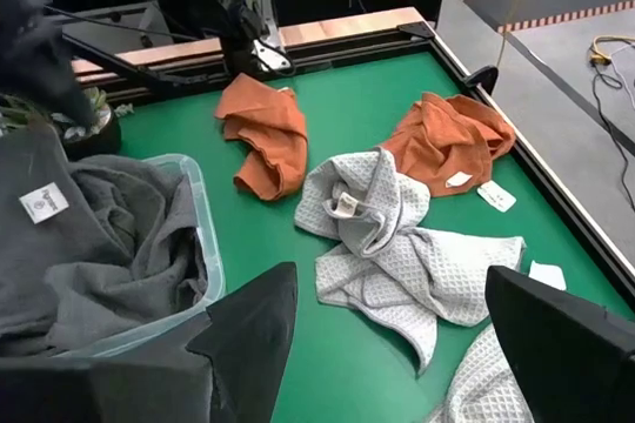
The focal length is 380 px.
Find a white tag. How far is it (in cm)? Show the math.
Location: (44, 203)
Edges: (38, 189), (51, 217)
Span in pixels = √((51 - 38)² + (217 - 189)²) = 31 px
Real span ≈ 2.7 cm
Distance from the camera = focal length × real span / span in pixels = 380 × 2.7 / 31 = 33.1 cm
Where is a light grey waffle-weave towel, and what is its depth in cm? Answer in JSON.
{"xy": [483, 398], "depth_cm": 36.2}
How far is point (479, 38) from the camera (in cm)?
245.7
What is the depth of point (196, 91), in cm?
68.5
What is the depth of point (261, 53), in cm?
72.5
